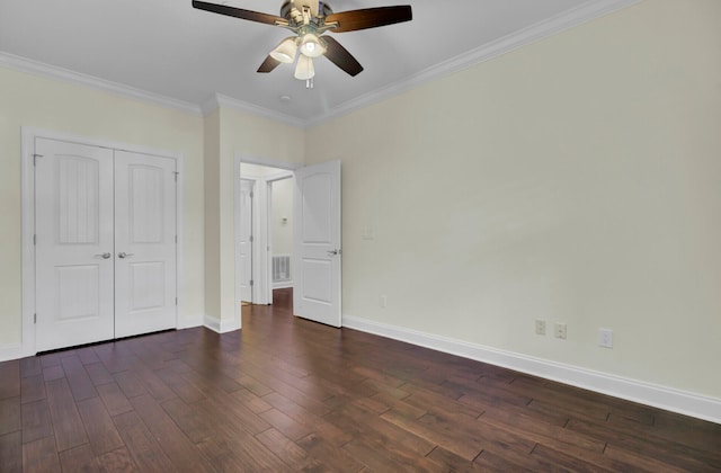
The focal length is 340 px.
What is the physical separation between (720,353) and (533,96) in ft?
6.91

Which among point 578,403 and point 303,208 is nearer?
point 578,403

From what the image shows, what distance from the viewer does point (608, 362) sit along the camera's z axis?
7.82 ft

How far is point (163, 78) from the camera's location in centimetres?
349

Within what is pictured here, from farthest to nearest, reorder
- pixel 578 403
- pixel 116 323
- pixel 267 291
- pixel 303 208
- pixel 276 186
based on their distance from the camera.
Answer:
pixel 276 186 > pixel 267 291 > pixel 303 208 > pixel 116 323 > pixel 578 403

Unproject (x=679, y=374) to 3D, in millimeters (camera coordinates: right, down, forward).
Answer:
(2020, 873, 2146)

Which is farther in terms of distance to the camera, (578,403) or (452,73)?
(452,73)

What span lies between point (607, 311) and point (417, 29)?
2.54m

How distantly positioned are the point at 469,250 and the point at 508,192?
611mm

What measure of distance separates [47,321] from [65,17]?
270cm

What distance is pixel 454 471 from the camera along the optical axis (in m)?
1.62

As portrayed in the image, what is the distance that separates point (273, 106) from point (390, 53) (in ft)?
5.96

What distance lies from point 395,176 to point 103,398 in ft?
10.2

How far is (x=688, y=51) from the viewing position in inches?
84.0

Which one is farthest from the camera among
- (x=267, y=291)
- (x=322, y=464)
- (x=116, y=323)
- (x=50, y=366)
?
(x=267, y=291)

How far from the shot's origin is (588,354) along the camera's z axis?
97.1 inches

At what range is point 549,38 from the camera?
2.65m

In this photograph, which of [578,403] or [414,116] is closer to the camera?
[578,403]

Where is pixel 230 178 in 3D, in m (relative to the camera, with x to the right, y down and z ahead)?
(-1.56, -0.70, 4.07)

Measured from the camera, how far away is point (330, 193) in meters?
4.28

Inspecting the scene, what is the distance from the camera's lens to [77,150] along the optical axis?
11.3 ft

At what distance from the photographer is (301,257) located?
15.2ft

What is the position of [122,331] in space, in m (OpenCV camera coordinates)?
(-2.61, 1.04, 3.72)
